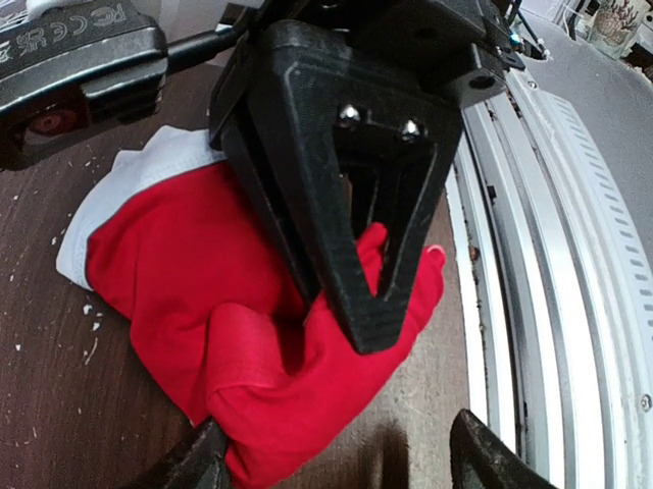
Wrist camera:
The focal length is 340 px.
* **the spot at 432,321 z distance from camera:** 0.14m.
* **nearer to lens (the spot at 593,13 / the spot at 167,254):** The spot at 167,254.
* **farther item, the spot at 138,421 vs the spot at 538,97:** The spot at 538,97.
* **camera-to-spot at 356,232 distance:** 0.11m.
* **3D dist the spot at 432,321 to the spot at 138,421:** 0.12m.
